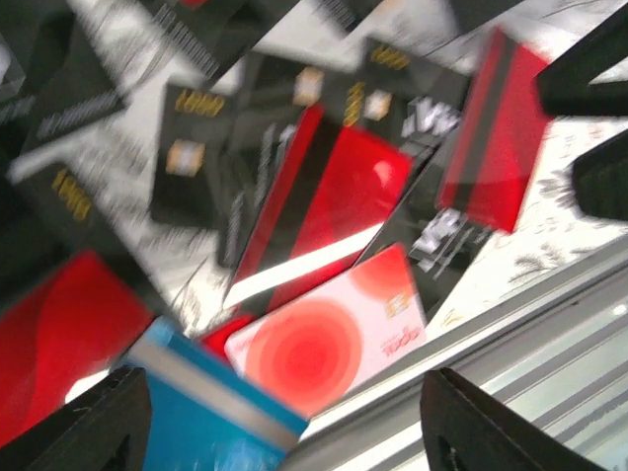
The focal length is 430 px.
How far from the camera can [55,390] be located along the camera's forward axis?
5.67 inches

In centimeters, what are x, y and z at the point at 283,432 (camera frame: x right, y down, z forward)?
(-1.3, 8.5, 18.4)

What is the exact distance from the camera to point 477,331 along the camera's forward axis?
0.221 meters

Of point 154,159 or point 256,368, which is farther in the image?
point 256,368

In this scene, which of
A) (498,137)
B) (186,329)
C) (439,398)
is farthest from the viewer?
(498,137)

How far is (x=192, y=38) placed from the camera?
147mm

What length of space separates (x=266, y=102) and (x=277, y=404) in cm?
12.4

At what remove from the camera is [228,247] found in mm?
163

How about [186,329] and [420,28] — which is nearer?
[186,329]

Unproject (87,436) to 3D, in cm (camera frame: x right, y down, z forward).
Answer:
(-3.8, 3.3, 6.8)

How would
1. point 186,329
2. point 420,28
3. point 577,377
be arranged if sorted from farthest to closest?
point 577,377 → point 420,28 → point 186,329

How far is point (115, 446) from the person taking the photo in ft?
0.259

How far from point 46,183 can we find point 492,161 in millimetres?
189

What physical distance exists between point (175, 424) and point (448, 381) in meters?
0.118

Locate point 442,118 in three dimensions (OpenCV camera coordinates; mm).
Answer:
(57, -52, 195)

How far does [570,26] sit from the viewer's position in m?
0.218

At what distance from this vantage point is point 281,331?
0.575ft

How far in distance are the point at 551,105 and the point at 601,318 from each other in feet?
0.562

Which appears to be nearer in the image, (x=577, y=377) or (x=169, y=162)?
(x=169, y=162)

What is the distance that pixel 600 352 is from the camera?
26.0cm

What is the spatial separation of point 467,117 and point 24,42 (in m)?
0.177

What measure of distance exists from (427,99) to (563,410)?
19.5 cm

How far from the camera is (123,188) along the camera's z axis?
145mm
